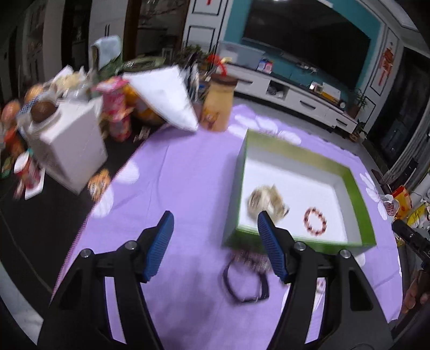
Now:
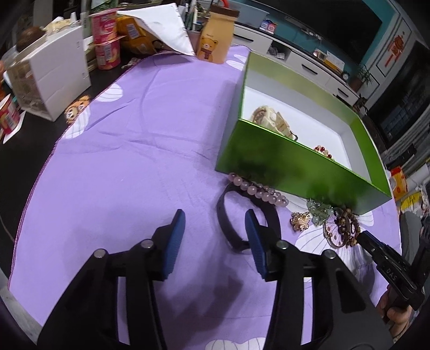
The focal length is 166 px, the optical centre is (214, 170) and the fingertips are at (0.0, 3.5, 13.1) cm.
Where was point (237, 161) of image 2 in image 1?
[237, 244]
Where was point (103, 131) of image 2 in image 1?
[127, 214]
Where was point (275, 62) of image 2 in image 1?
[270, 133]
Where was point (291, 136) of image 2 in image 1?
[283, 210]
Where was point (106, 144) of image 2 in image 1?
[132, 227]
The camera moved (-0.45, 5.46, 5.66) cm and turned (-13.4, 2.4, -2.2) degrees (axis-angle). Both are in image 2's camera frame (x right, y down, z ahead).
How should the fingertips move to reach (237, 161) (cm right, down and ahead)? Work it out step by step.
Match in image 1: (237, 244)
Lens distortion: too large to triangulate
Depth ≈ 15.3 cm
Right of the camera = (x − centre x) × depth / focal length = (237 − 214) × 15.3 / 166 = 2.1 cm
Down from the camera = (y − centre y) × depth / focal length = (161 − 170) × 15.3 / 166 = -0.8 cm
Offset = (right, down, depth) − fingertips = (2.1, -0.8, 15.3) − (0.0, 3.5, 13.1) = (2.1, -4.3, 2.2) cm
Would closing now pinch that exact spot? no
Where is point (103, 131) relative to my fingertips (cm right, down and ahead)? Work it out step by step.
Match in image 1: (127, 214)
Lens distortion: too large to triangulate
Depth ≈ 16.1 cm
Right of the camera ≈ -13.3 cm
Down from the camera ≈ -4.7 cm
Offset = (right, down, depth) − fingertips = (-13.3, -4.7, 16.1) − (0.0, 3.5, 13.1) = (-13.3, -8.2, 3.0) cm
Would closing now pinch that exact spot? no
